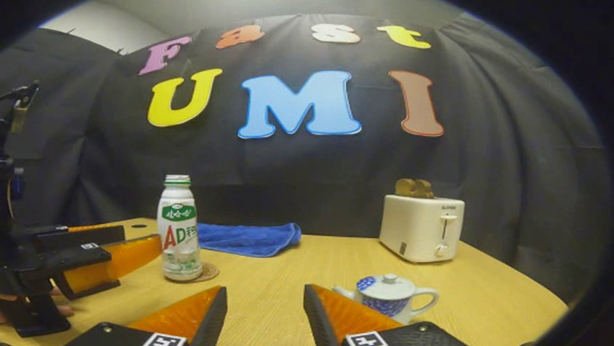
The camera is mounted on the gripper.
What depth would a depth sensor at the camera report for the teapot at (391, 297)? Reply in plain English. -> 17.0cm or so.
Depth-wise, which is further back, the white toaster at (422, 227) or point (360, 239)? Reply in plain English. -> I'd go with point (360, 239).
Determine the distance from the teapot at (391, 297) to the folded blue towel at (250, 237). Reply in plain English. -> Roughly 38.9cm in a straight line.
